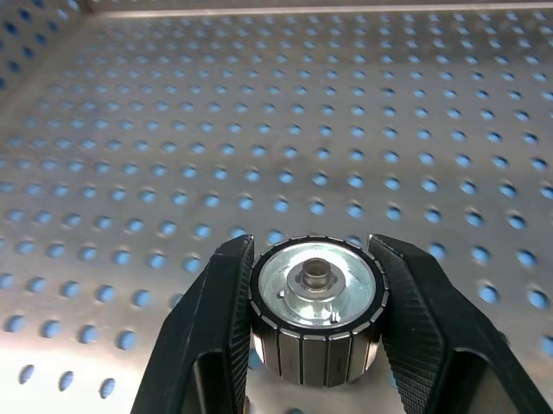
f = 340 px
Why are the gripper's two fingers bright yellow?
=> They aren't yellow; they're black.
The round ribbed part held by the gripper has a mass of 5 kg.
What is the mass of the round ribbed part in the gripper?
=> 5 kg
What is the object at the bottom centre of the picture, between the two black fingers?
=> It is a round, ribbed metal part with a shiny recessed face and a small stud in the middle.
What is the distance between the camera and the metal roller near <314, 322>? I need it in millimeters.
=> 79 millimeters.
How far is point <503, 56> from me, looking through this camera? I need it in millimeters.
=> 205 millimeters.
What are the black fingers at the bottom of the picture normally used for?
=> They are used to grip and hold objects.
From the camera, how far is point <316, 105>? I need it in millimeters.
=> 192 millimeters.
